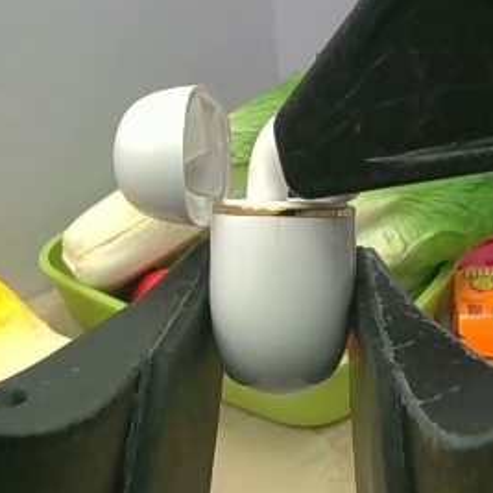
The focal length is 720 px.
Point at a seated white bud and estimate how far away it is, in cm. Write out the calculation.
Pixel: (266, 172)
Edge pixels: (267, 120), (267, 202)
Size in the image = 202 - 120 = 82 px
Actual size ~ 1.3 cm
Depth = focal length * actual size / size in the image = 720 * 1.3 / 82 = 11.4 cm
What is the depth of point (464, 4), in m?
0.092
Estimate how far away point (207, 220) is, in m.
0.114
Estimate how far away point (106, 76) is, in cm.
75.6
